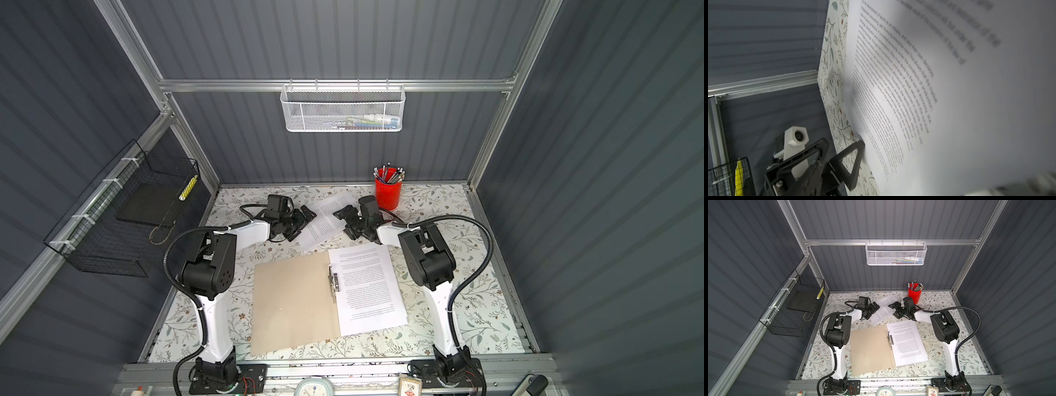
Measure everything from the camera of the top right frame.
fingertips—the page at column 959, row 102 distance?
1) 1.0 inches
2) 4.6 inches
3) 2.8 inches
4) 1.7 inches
3
